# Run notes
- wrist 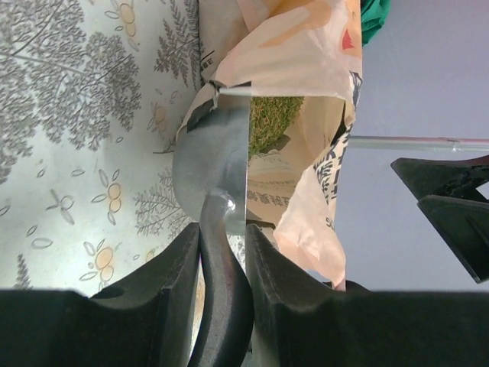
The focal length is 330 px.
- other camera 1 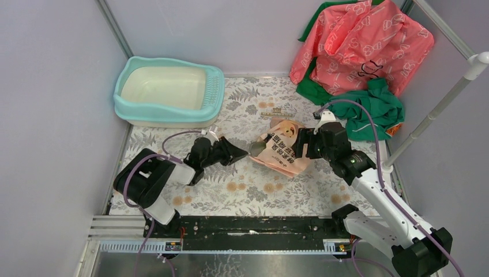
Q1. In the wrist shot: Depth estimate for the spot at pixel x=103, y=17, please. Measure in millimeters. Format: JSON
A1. {"estimate_mm": 159}

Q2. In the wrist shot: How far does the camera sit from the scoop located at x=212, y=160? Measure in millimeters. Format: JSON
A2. {"estimate_mm": 156}

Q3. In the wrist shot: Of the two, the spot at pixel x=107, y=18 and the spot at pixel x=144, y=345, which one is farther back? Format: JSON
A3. {"estimate": "spot at pixel x=107, y=18"}

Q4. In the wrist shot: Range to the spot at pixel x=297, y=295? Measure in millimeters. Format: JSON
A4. {"estimate_mm": 71}

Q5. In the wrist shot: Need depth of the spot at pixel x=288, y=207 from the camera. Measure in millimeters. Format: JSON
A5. {"estimate_mm": 194}

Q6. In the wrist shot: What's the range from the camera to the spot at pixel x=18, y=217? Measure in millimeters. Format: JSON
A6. {"estimate_mm": 127}

